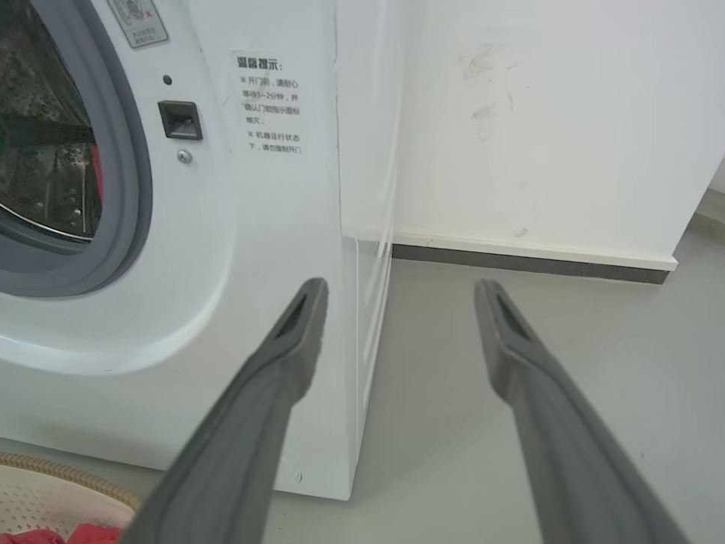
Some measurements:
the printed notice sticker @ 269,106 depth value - 19.6 cm
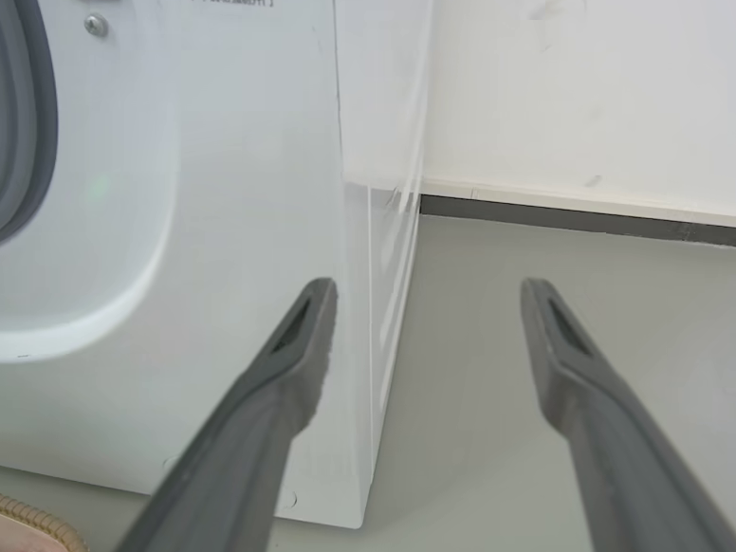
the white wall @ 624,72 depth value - 65.8 cm
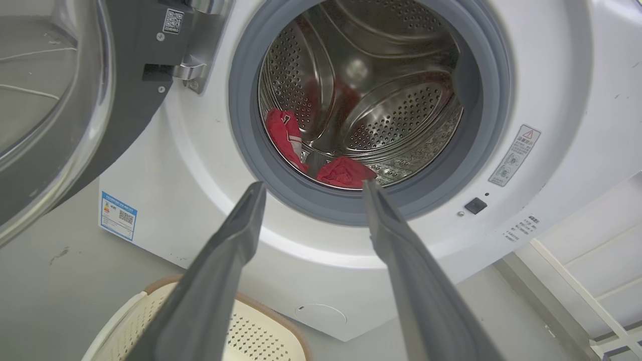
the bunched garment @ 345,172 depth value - 59.0 cm
